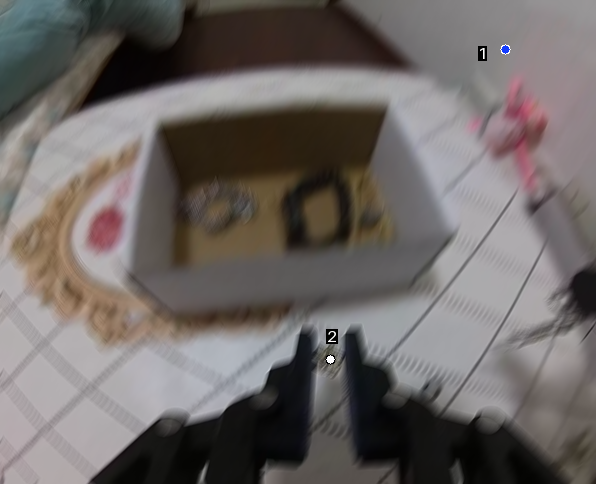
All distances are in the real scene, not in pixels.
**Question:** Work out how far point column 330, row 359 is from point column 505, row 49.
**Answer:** 972mm.

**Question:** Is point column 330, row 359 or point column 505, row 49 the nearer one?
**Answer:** Point column 330, row 359.

